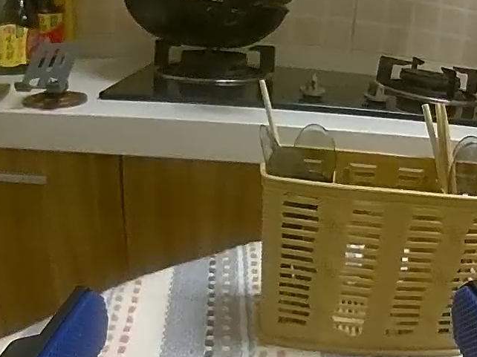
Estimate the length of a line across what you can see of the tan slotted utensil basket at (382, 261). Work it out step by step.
Physical size ≈ 16.0 cm
Edge pixels: (379, 354), (394, 155)
Apparent size = √((394 - 379)² + (354 - 155)²) = 200 px
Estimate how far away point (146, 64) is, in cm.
93.7
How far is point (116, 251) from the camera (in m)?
0.61
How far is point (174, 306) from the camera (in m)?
0.38
